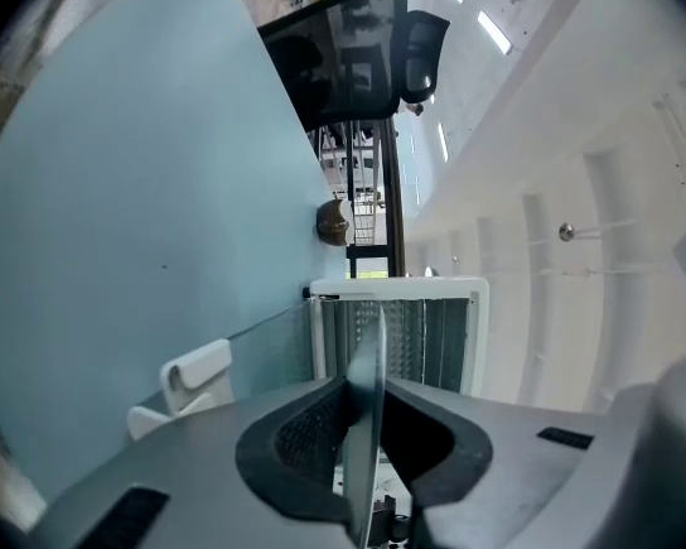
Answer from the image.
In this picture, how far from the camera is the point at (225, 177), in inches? Depth: 5.0 inches.
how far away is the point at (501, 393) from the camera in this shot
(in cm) About 272.2 centimetres from the camera.
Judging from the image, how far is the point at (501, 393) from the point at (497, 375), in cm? roughly 38.4 centimetres
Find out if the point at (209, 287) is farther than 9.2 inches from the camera no
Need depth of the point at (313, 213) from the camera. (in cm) Approximately 35.8 centimetres.
